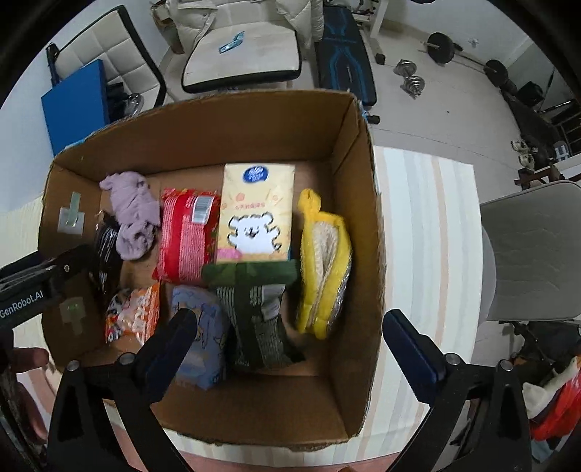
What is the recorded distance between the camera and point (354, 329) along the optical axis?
0.179 meters

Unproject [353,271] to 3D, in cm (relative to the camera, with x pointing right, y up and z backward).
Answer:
(5.5, -2.2, -18.6)

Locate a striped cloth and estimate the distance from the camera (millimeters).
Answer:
(425,225), 212 millimeters

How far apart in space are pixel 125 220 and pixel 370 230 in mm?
271

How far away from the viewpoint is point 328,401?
0.195 m

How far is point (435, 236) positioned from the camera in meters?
0.211

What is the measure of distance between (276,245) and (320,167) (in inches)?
4.78

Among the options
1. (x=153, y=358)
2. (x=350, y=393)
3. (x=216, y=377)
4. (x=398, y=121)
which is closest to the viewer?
(x=153, y=358)

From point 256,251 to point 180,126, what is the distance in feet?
0.477

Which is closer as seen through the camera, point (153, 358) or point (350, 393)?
point (153, 358)

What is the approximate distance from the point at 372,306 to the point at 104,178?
1.216ft

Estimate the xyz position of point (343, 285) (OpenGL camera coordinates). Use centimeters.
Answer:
(4.7, -3.6, -19.2)

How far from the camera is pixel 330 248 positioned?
19.3 cm

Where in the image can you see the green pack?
(254, 312)

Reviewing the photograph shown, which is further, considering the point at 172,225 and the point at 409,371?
the point at 172,225

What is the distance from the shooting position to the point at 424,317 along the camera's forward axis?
8.13 inches

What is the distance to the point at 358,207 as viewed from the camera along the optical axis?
0.174 meters

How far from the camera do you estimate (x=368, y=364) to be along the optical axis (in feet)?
0.467

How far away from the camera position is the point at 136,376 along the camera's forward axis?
0.053m
